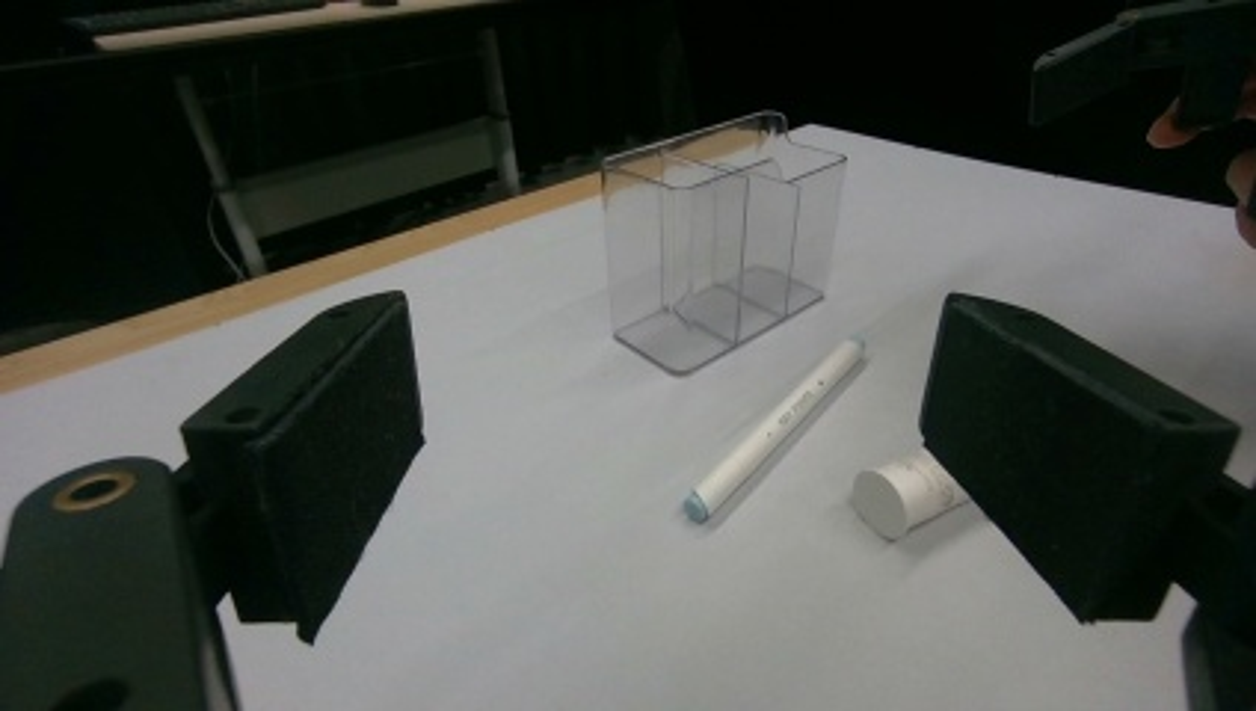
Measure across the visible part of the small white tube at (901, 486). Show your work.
Real size ≈ 2.4 cm
Edges: (889, 463), (922, 523)
Apparent size = sqrt((922 - 889)^2 + (523 - 463)^2) = 68 px
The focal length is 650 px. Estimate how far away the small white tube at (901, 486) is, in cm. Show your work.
Distance from the camera = focal length * real size / apparent size = 650 * 2.4 / 68 = 22.9 cm
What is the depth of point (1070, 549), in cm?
7.5
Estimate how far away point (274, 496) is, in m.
0.068
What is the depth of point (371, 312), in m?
0.093
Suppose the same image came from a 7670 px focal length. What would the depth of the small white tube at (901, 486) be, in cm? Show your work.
Distance from the camera = focal length * real size / apparent size = 7670 * 2.4 / 68 = 270.7 cm
